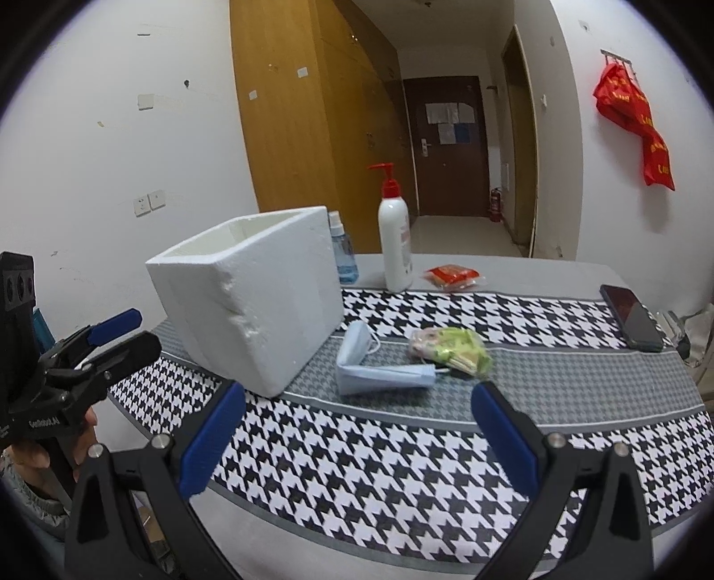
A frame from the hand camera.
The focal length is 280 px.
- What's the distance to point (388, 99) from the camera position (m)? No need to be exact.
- 2.25 meters.
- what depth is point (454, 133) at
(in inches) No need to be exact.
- 118 inches.
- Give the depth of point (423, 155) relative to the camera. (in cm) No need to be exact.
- 332 centimeters.
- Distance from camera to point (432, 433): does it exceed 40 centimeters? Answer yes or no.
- No.
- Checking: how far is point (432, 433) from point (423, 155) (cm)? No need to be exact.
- 388 centimeters.
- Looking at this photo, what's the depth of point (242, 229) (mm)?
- 381 millimeters.
